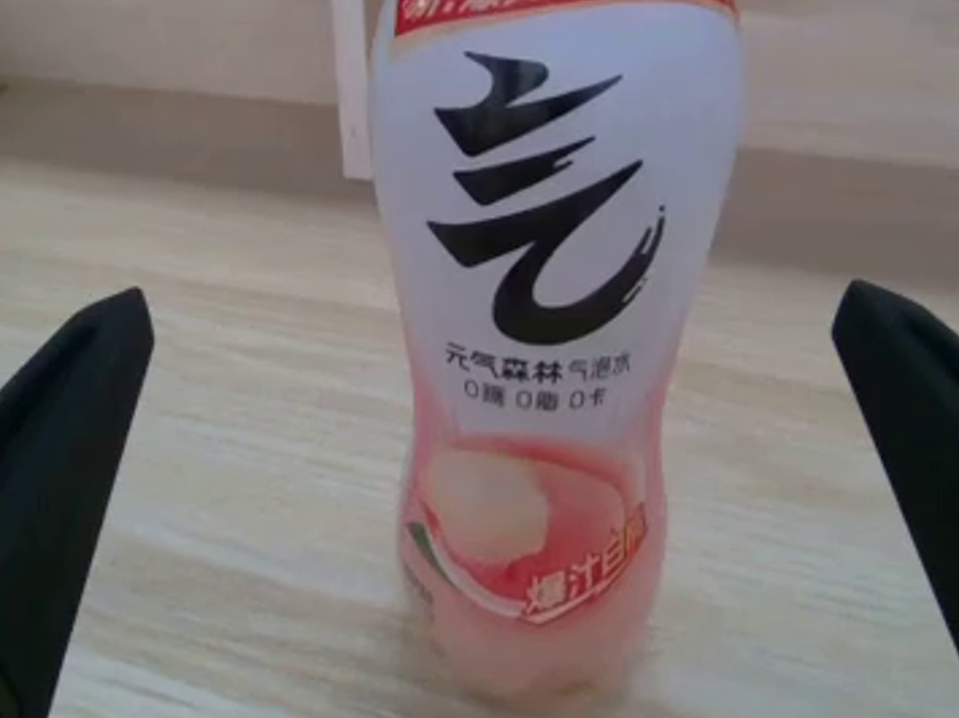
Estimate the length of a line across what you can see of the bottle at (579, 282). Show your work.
True span ≈ 5.4 cm
Opposite edges: (395, 282), (698, 282)
Span in the image = 698 - 395 = 303 px
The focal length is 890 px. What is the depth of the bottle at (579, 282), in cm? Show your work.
Depth = focal length * true span / span in the image = 890 * 5.4 / 303 = 15.9 cm
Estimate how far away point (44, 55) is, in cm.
62.9
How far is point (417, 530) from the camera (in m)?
0.203
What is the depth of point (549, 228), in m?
0.139
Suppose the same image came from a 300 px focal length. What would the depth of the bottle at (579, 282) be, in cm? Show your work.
Depth = focal length * true span / span in the image = 300 * 5.4 / 303 = 5.3 cm
